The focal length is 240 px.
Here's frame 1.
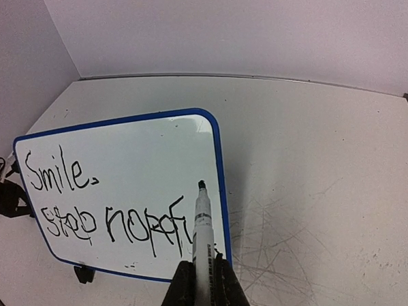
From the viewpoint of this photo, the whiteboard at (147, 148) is 224 millimetres away.
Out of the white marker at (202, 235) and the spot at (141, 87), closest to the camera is the white marker at (202, 235).
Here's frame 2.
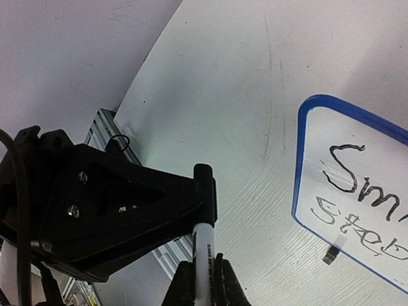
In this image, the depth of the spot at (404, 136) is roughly 83 millimetres.
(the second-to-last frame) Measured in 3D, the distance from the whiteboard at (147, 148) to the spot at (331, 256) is 278 millimetres.
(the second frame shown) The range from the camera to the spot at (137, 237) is 112 millimetres.
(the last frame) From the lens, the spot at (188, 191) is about 116 millimetres away.
